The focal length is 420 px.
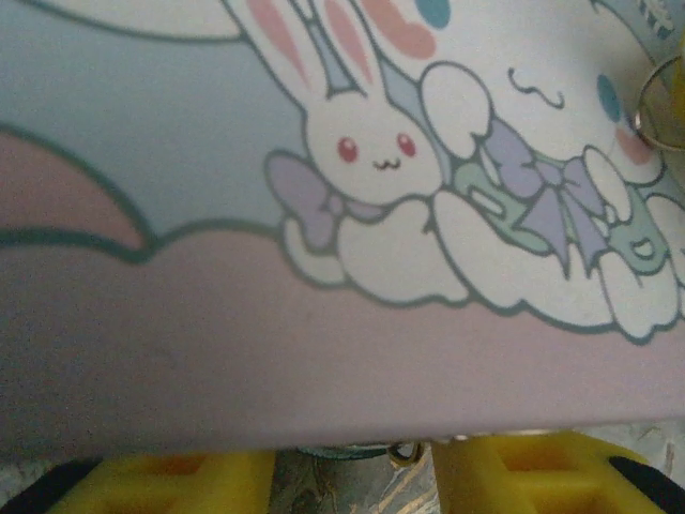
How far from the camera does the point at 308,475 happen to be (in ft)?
0.326

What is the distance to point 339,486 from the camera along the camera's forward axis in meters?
0.102

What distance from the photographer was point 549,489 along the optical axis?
0.057m

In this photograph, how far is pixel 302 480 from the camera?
9.9cm

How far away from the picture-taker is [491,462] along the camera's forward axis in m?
0.062

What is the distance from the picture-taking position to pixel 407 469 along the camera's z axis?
0.112m

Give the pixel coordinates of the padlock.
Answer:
(348, 453)

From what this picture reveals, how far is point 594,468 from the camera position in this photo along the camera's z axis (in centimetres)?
6.0

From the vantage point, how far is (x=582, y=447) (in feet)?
0.215

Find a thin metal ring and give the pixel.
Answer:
(658, 107)

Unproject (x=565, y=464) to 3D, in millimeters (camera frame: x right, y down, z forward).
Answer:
(33, 32, 64)

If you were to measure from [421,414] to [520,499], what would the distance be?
0.059 feet

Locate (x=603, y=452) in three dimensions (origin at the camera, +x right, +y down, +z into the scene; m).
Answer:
(0.040, 0.030, 0.064)
